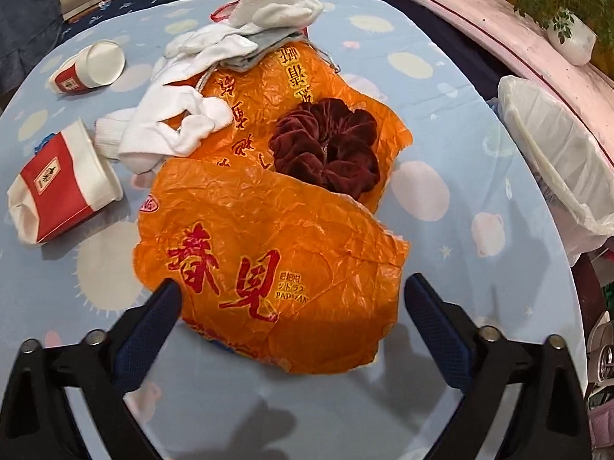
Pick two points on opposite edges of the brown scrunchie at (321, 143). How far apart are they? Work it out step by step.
True size: about 6.2 cm
Edges: (276, 124), (377, 160)
Size in pixels = sqrt((377 - 276)^2 + (160 - 124)^2) = 107 px
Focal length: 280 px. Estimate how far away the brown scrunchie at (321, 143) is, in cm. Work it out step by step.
Distance = focal length * true size / size in pixels = 280 * 6.2 / 107 = 16.2 cm
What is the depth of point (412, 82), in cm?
24.8
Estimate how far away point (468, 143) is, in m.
0.21
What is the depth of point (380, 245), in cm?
10.7
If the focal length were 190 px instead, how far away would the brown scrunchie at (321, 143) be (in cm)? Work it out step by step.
Distance = focal length * true size / size in pixels = 190 * 6.2 / 107 = 11.0 cm
